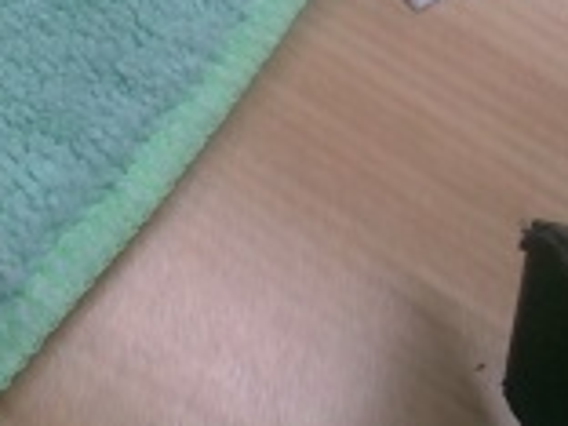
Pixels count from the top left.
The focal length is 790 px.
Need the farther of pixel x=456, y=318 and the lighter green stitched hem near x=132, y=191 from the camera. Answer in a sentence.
Measured from the camera, the farther of pixel x=456, y=318 and the lighter green stitched hem near x=132, y=191 is pixel x=456, y=318.
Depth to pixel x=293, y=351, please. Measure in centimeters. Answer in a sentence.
The range from the camera to pixel x=293, y=351 is 10.9 cm.
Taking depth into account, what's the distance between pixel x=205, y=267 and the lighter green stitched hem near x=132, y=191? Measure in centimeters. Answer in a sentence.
The 3D distance between pixel x=205, y=267 and the lighter green stitched hem near x=132, y=191 comes to 2.0 cm.
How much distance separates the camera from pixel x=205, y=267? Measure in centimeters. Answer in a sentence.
The camera is separated from pixel x=205, y=267 by 11.1 cm.
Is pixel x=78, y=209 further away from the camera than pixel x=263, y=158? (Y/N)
N
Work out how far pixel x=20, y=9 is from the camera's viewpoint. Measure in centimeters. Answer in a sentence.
From where the picture was taken, pixel x=20, y=9 is about 10.1 cm away.
